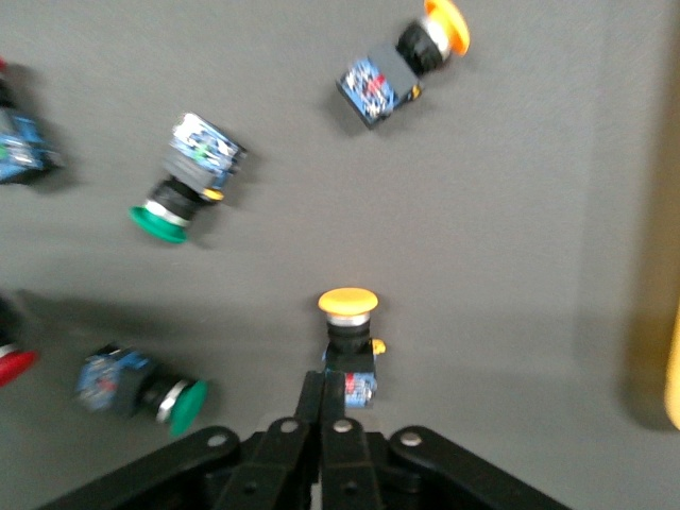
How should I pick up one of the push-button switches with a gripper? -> Grip it gently around its body and avoid pressing on the coloured cap.
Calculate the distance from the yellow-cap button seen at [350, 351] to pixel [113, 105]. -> About 22.8 cm apart.
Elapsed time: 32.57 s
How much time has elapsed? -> The elapsed time is 32.57 s.
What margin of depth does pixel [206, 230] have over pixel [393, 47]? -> 4.4 cm more distance.
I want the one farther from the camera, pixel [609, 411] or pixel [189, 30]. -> I think pixel [609, 411].
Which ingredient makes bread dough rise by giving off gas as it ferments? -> Yeast
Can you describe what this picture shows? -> A black gripper reaches over a grey surface where several push-button switches with coloured caps are scattered.
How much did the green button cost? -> I can't tell its price from the photo.
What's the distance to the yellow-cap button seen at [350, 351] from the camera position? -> The camera is 27.1 cm from the yellow-cap button seen at [350, 351].
